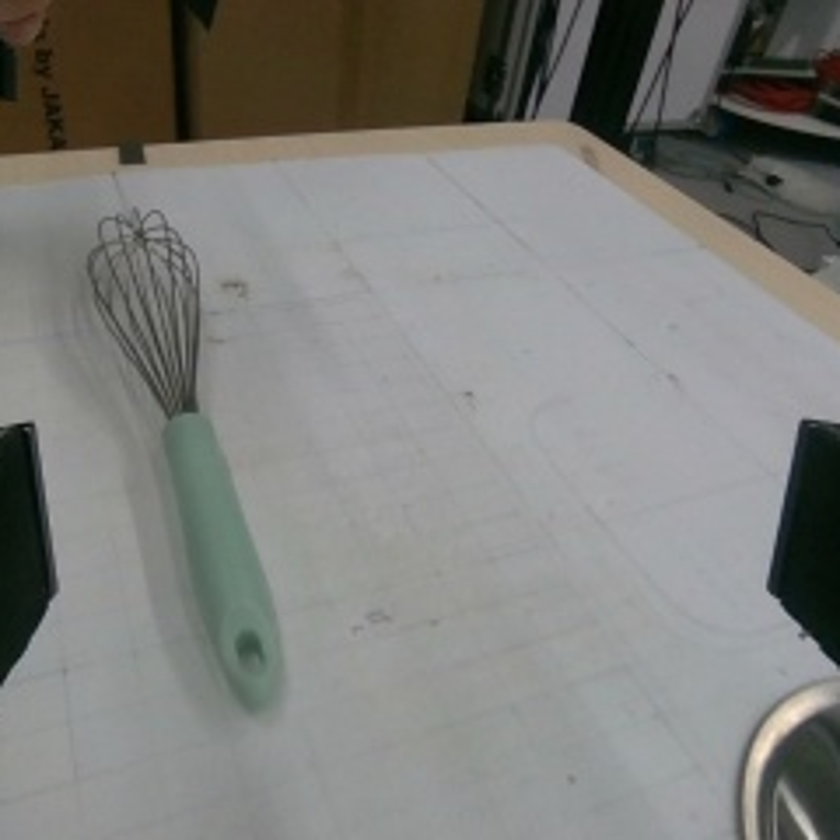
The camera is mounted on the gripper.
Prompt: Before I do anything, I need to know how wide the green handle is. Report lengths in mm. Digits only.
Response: 24

